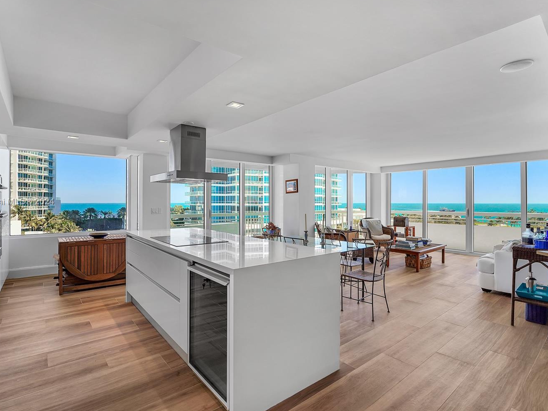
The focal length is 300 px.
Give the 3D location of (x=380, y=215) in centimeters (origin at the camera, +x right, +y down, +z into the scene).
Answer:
(335, 32, 972)

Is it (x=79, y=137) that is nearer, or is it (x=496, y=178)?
(x=79, y=137)

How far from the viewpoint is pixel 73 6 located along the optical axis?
1.70m

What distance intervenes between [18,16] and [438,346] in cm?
408

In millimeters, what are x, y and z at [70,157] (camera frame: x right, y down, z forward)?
(-3736, -880, 5157)

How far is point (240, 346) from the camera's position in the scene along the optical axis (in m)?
1.72

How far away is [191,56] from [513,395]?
11.0 ft

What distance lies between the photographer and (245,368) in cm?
175

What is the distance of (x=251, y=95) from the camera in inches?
94.0

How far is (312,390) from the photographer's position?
207 centimetres

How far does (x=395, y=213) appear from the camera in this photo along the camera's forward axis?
964cm

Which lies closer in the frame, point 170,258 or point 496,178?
point 170,258

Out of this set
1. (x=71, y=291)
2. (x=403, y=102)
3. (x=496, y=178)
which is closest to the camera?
(x=403, y=102)

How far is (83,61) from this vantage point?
239 cm

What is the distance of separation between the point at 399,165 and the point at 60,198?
338 inches

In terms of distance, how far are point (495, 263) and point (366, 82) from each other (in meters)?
3.33

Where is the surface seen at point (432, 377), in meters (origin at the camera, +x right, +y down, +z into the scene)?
(1.16, 1.26, 2.28)

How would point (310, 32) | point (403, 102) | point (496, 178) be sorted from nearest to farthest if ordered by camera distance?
1. point (310, 32)
2. point (403, 102)
3. point (496, 178)

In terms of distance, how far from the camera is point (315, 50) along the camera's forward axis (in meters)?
1.71

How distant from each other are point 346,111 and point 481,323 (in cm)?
282

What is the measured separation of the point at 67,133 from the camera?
134 inches

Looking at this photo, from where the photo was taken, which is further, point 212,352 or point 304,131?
point 304,131

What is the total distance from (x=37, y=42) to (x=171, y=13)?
4.89ft
